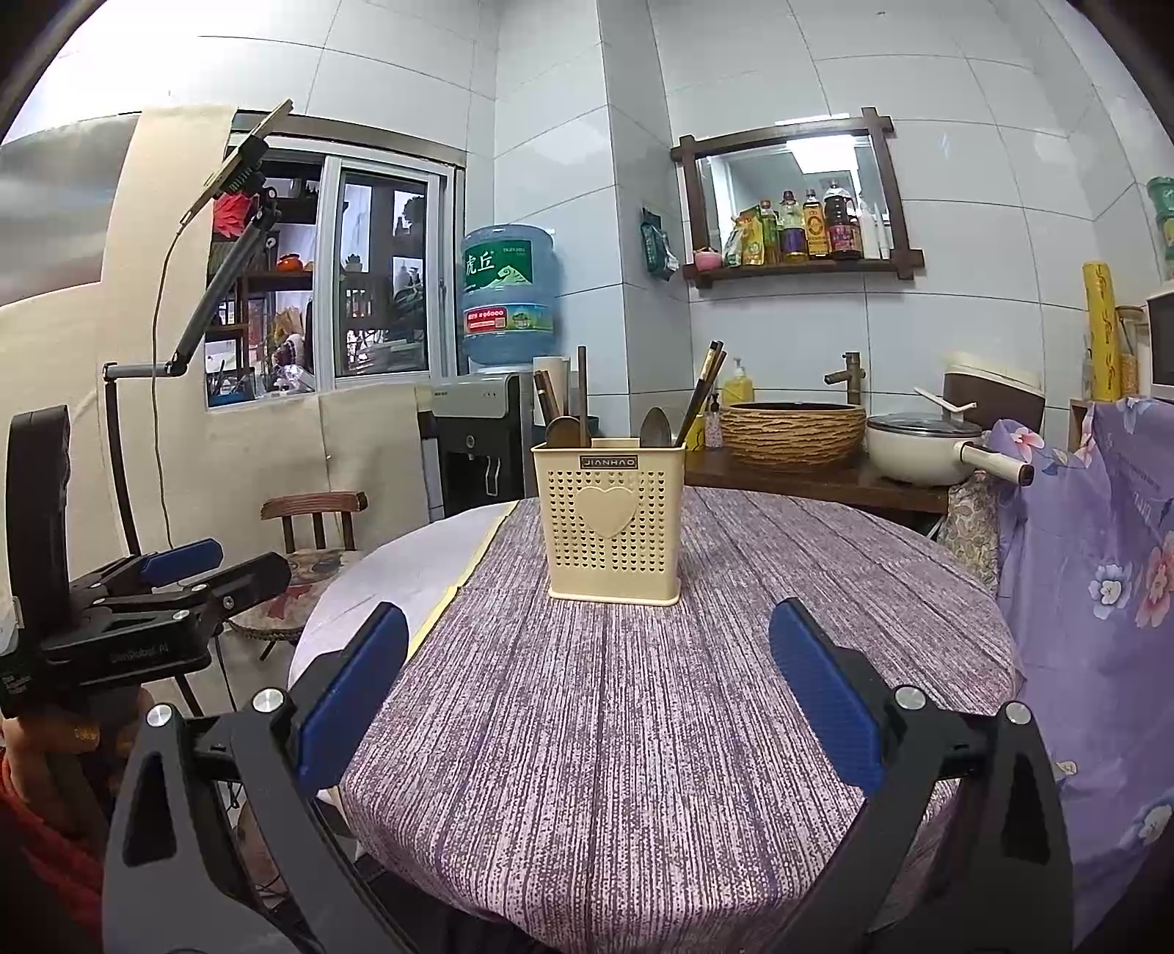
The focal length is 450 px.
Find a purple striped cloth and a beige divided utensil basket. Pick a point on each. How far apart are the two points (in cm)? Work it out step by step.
Purple striped cloth: at (605, 776), depth: about 21.6 cm
Beige divided utensil basket: at (609, 498), depth: about 41.1 cm
Difference in the image plane: about 15.1 cm
Depth difference = 41.1 - 21.6 = 19.5 cm
Total distance = sqrt(difference in the image plane^2 + depth difference^2) = sqrt(15.1^2 + 19.5^2) = 24.7 cm
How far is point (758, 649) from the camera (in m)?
0.330
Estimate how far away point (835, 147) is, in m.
0.970
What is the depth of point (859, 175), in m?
0.958
